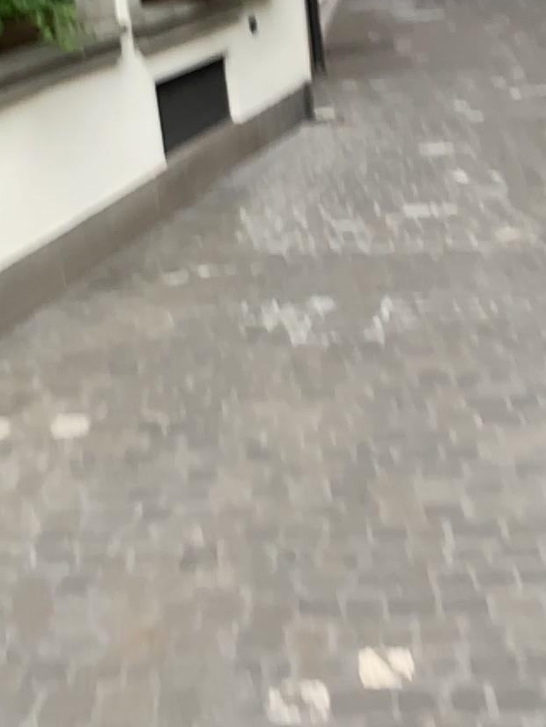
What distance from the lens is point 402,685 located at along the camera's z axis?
261 centimetres

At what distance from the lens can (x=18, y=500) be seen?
3.46 m

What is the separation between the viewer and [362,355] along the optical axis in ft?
14.1

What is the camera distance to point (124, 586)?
9.92 feet

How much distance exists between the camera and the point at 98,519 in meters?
3.34

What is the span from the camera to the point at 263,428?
382cm

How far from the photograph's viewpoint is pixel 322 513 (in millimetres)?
3310

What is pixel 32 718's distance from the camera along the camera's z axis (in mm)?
2576
